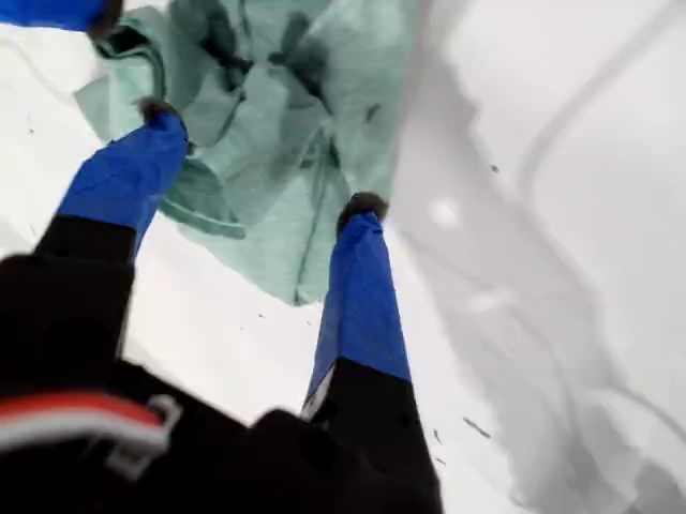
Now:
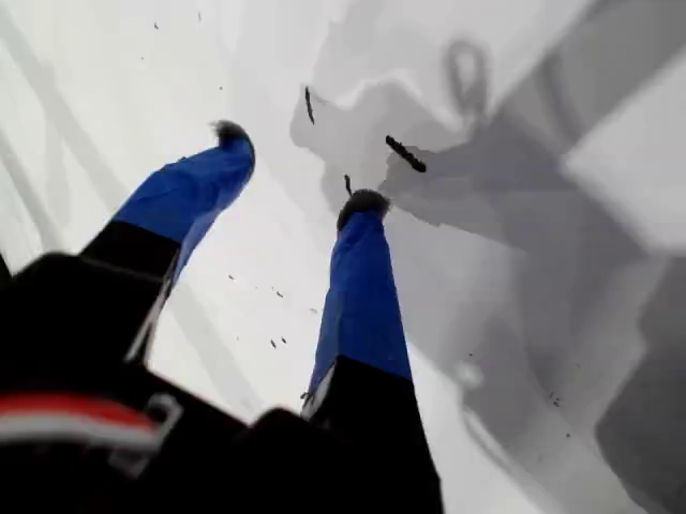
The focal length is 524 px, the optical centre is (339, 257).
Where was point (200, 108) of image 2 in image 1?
[296, 342]
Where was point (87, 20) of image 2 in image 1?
[170, 273]
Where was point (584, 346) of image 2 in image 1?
[580, 475]
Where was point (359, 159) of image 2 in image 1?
[436, 383]
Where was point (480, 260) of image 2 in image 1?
[520, 437]
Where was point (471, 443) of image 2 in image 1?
out of view
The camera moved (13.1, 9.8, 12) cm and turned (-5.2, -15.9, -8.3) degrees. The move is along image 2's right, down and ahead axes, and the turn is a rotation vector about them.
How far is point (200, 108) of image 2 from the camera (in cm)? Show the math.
Match in image 1: (296, 342)
Lens distortion: small
Without the rotation = (296, 342) rotated by (5.2, 15.9, 8.3) degrees = (434, 298)
Parallax in x = 434 - 200 = 234 px
Pixels from centre = 434 - 339 = 95 px
Depth = (focal length · move right - pixels from centre · move ahead) / parallax = (524 · 13.1 - 95 · 12) / 234 = (6864.4 - 1140) / 234 = 5724.4 / 234 = 24.5 cm
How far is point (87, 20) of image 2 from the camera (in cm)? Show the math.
Match in image 1: (170, 273)
Lens distortion: small
Without the rotation = (170, 273) rotated by (5.2, 15.9, 8.3) degrees = (323, 212)
Parallax in x = 323 - 87 = 236 px
Pixels from centre = 323 - 339 = -16 px
Depth = (focal length · move right - pixels from centre · move ahead) / parallax = (524 · 13.1 - (-16) · 12) / 236 = (6864.4 - (-192)) / 236 = 7056.4 / 236 = 29.9 cm
